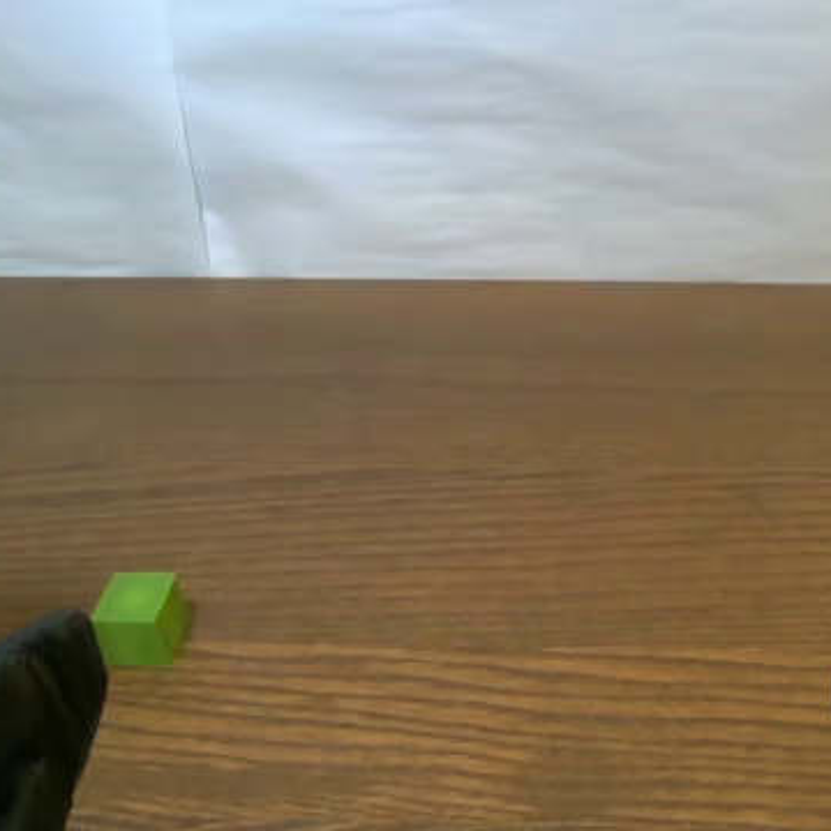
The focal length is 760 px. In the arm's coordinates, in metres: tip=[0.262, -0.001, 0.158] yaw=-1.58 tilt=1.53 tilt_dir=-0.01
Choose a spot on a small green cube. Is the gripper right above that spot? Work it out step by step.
Small green cube: at (137, 615)
Where the gripper would land: below the image
Error right in the image ≈ -0.129 m
Error up in the image ≈ 0.138 m
Image right, in the arm's axes = (cos(yaw), sin(yaw)) = (cos(-1.58), sin(-1.58)) = (-0.009, -1.000)
Image up, in the arm's axes = (-sin(yaw), cos(yaw)) = (1.000, -0.009)
Move = error right * image right + error up * image up = -0.129 * (-0.009, -1.000) + 0.138 * (1.000, -0.009) = (0.139, 0.128) m
Target = tip + move = (0.262, -0.001) + (0.139, 0.128) = (0.401, 0.127) m
Distance to move = sqrt(0.139^2 + 0.128^2) = 0.189 m
Lined up (within 0.02 m)? 0.189 >= 0.02, so no
